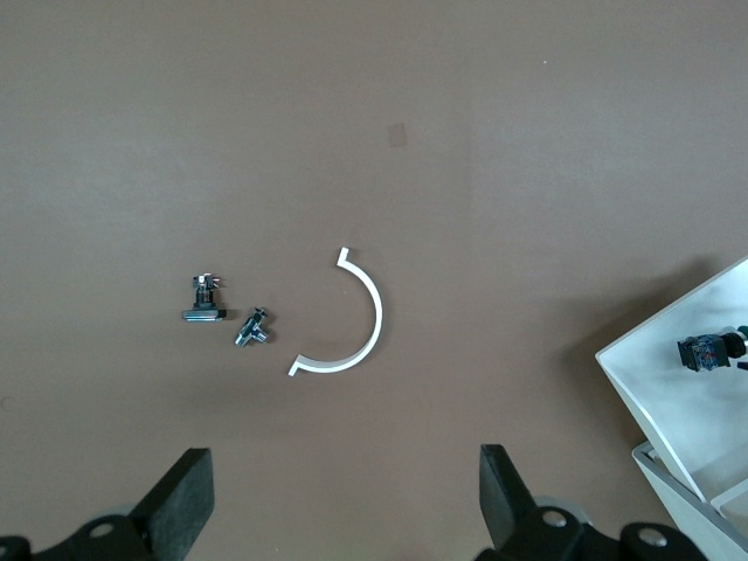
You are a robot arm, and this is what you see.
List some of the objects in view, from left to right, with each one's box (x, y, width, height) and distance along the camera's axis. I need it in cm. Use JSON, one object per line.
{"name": "small metal cross connector", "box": [182, 273, 45, 48], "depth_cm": 62.3}
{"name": "small metal cross connector", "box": [235, 307, 33, 40], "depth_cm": 62.9}
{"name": "white curved plastic part", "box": [289, 247, 93, 129], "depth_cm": 63.8}
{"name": "white open box", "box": [596, 259, 152, 302], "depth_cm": 61.5}
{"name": "black mechanical part", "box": [678, 326, 70, 46], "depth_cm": 53.2}

